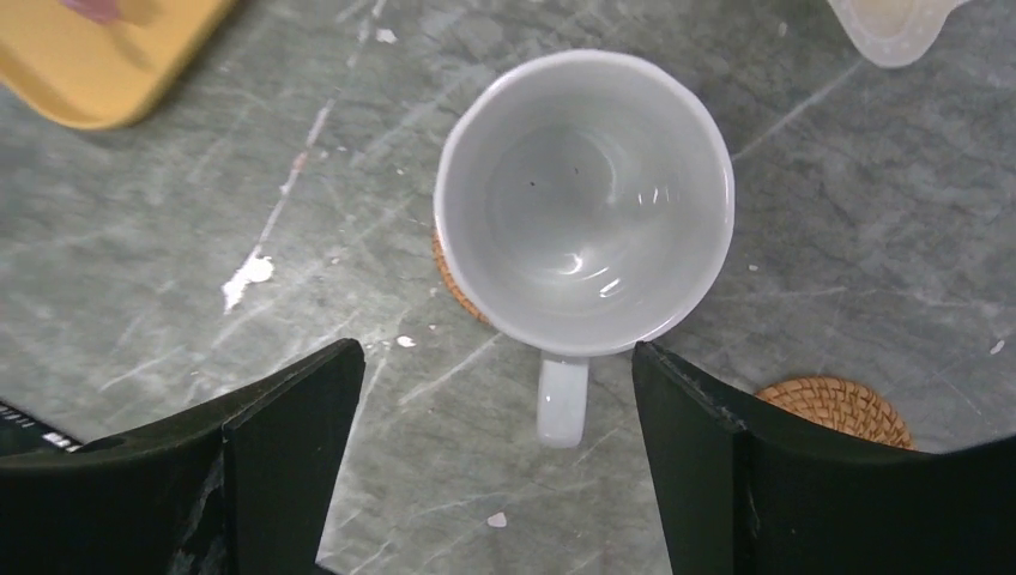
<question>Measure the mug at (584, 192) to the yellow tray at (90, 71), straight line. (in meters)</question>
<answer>0.23 m</answer>
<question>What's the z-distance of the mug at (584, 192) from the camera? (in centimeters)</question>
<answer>24 cm</answer>
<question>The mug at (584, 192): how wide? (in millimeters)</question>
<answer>86 mm</answer>
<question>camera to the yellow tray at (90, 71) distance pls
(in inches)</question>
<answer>9 in</answer>
